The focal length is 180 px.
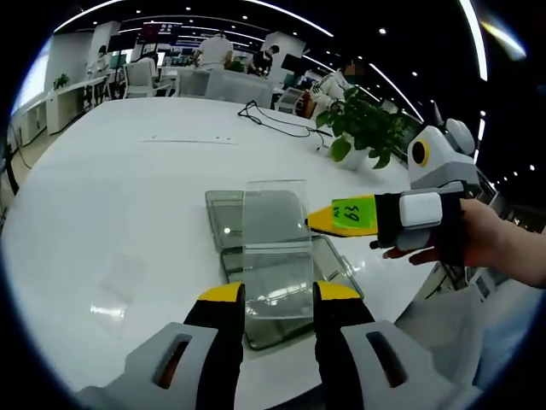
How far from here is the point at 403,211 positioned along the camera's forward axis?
95 mm

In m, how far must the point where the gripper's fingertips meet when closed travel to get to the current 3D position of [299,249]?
0.030

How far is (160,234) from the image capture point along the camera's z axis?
21.6cm

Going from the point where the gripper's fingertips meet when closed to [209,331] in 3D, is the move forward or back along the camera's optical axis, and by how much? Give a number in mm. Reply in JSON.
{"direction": "back", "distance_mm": 62}

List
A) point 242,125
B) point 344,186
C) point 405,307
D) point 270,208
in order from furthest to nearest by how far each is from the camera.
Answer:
point 242,125 → point 344,186 → point 405,307 → point 270,208

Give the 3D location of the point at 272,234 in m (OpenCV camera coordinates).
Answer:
(-0.004, 0.022, 0.128)

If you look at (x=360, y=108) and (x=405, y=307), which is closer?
(x=405, y=307)

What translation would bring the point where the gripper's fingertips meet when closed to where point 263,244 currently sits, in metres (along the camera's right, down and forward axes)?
(-0.014, -0.029, 0.011)

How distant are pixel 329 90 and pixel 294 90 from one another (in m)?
1.496

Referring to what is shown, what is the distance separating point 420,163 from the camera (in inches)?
5.30

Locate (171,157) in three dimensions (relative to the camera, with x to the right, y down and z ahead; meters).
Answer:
(-0.244, -0.106, 0.354)

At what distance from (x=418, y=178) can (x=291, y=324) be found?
22.1 cm

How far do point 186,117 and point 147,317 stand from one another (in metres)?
0.656

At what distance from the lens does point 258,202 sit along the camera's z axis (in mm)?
142

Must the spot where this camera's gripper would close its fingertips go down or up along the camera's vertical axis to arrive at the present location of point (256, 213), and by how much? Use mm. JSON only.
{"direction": "up", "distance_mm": 51}

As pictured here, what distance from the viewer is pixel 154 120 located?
0.475 m

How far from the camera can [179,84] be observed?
50.75 inches

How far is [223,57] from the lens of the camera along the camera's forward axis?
158.8cm

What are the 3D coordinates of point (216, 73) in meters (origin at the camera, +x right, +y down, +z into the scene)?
(-0.368, -0.785, 0.825)

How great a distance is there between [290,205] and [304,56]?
586.3 cm

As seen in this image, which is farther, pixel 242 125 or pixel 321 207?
pixel 242 125

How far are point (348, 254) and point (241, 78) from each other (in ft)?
3.785

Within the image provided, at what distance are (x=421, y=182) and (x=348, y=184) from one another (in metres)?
0.427

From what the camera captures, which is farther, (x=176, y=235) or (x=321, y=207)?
(x=321, y=207)

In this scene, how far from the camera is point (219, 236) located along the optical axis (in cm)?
22.0

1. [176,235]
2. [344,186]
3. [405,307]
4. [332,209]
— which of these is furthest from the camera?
[344,186]

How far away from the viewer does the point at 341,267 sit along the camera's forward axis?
23.0cm
